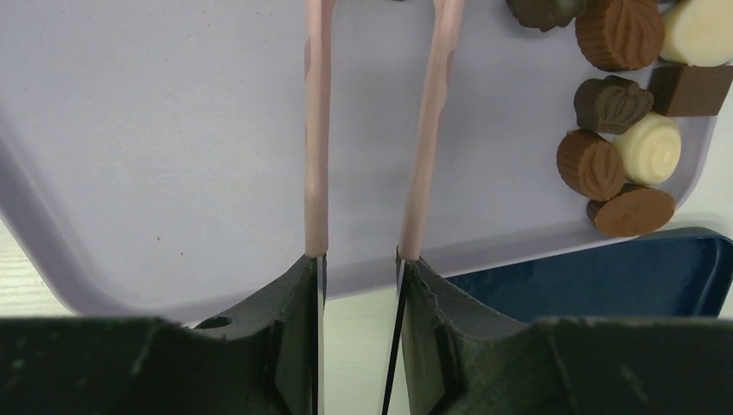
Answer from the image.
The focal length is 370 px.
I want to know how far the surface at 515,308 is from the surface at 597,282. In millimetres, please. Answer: ~49 mm
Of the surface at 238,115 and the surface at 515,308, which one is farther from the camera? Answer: the surface at 515,308
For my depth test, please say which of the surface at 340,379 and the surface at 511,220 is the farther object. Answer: the surface at 340,379
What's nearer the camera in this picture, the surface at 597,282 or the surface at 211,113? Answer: the surface at 211,113
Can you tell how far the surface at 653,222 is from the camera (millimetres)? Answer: ~177 mm
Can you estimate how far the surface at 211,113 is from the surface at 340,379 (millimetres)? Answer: ~171 mm
